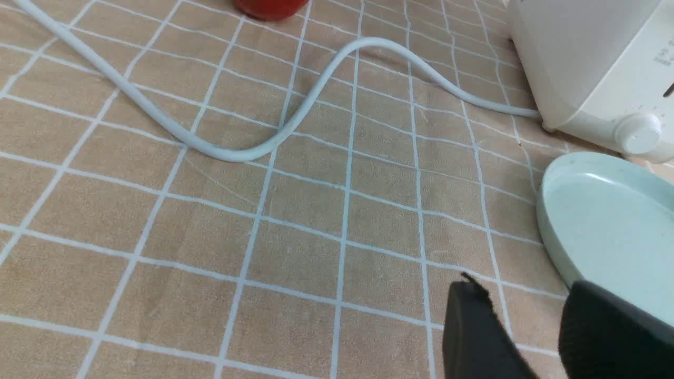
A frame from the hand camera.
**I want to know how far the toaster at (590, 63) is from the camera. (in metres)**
0.366m

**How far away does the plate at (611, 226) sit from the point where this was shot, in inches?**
13.2in

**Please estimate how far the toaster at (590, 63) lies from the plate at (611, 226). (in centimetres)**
12.6cm

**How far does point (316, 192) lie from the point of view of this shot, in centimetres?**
27.2cm

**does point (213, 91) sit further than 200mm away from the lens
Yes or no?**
yes

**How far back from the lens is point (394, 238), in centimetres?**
27.2cm

